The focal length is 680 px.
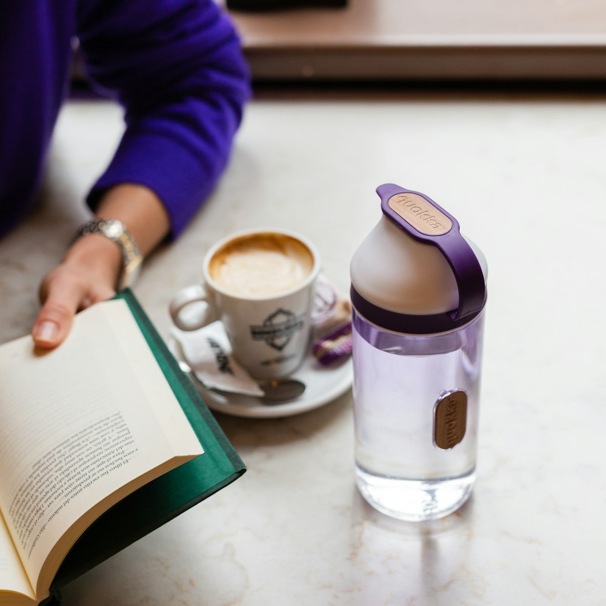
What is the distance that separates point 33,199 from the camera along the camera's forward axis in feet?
3.40

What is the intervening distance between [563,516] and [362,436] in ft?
0.60

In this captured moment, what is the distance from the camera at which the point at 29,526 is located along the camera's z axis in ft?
1.65

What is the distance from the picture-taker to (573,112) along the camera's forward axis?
115cm

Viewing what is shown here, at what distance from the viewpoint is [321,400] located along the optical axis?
2.15ft

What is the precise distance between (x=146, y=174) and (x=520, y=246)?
503 mm

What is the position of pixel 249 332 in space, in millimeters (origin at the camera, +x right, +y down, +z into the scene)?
(-51, 29, 658)

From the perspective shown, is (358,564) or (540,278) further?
(540,278)

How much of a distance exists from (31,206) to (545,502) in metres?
0.83

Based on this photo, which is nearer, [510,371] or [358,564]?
[358,564]

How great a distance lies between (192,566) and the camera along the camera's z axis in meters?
0.55

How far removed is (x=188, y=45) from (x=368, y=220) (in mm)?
392

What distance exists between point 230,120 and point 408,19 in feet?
1.52

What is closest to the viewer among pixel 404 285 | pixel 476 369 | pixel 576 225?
pixel 404 285

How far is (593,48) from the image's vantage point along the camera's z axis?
46.0 inches

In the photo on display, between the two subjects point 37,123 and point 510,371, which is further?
point 37,123

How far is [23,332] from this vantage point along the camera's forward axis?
796mm

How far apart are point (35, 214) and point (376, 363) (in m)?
0.70

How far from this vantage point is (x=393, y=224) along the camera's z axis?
445mm

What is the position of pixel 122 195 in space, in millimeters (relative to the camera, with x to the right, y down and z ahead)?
(-239, -143, 906)

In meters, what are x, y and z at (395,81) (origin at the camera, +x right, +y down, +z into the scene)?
(0.17, -0.41, 1.26)

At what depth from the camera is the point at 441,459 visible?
537 mm

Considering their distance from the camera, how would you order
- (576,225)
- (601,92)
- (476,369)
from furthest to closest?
(601,92) > (576,225) > (476,369)
